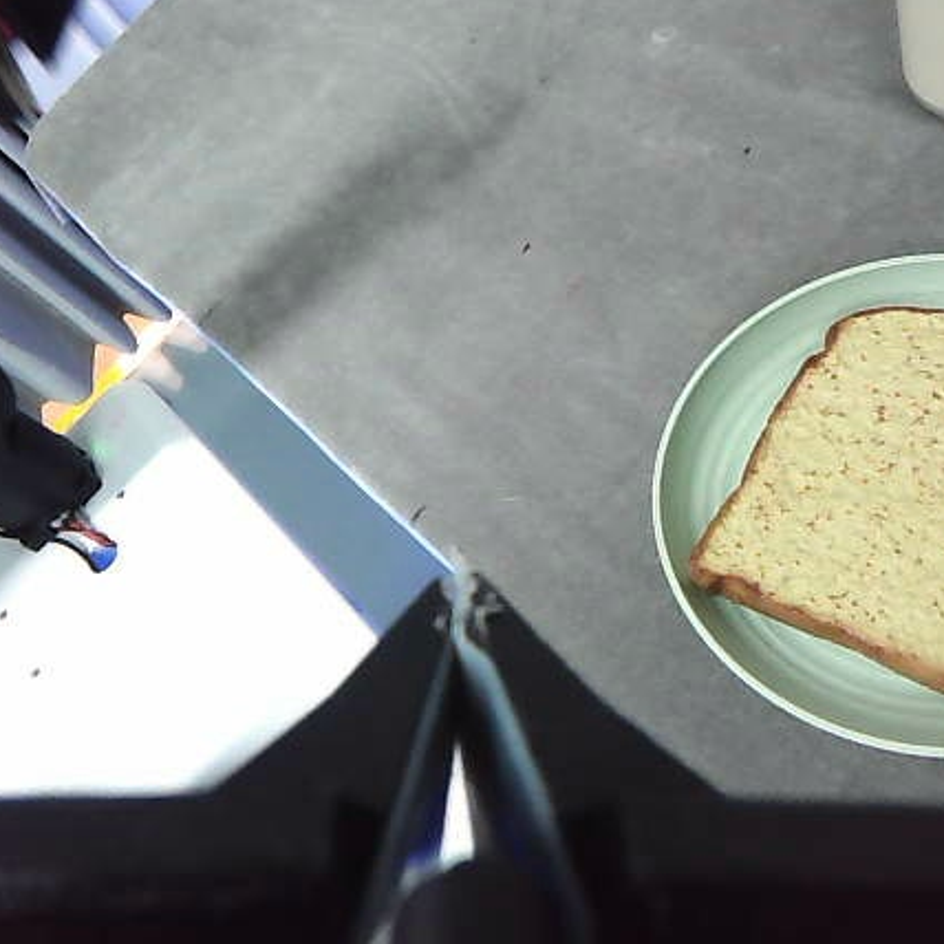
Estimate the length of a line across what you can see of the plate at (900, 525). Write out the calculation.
Physical span ≈ 19.1 cm
Endpoints: (900, 259), (900, 751)
Span in pixels = 751 - 259 = 492 px
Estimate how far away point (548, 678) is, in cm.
10.0
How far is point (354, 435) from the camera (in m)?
0.515
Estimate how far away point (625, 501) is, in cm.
43.6
